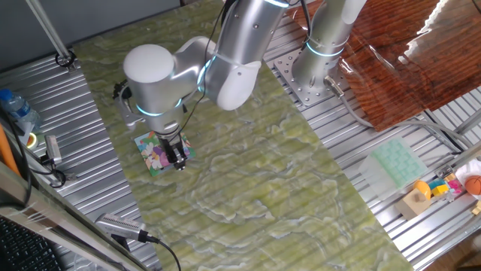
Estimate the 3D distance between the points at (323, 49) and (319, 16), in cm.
10.4
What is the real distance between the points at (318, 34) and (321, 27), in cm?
2.7
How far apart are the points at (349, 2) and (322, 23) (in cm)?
12.1
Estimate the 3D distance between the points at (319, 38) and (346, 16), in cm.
11.8
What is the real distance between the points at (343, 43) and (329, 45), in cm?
4.9
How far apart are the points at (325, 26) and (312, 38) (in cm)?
7.3
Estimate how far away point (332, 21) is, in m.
0.969
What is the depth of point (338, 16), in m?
0.945
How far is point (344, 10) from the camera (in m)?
0.916
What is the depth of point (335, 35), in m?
1.008
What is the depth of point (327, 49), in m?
1.059
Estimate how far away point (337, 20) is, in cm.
96.1
